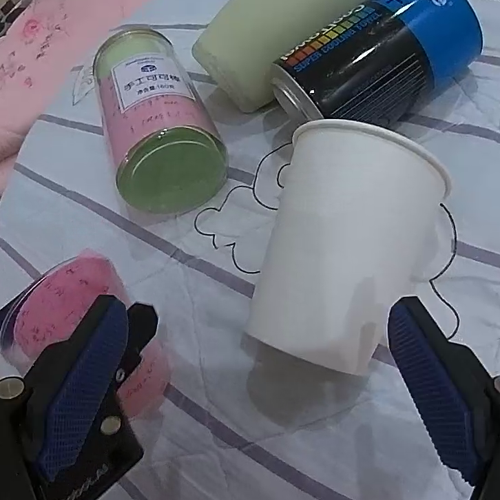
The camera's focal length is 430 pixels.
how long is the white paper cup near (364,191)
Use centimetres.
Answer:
8.5 centimeters
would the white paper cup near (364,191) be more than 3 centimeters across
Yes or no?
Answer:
yes
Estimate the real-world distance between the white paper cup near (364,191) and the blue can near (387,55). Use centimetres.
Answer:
8.4 centimeters
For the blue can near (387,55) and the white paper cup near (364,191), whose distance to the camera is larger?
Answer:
the blue can
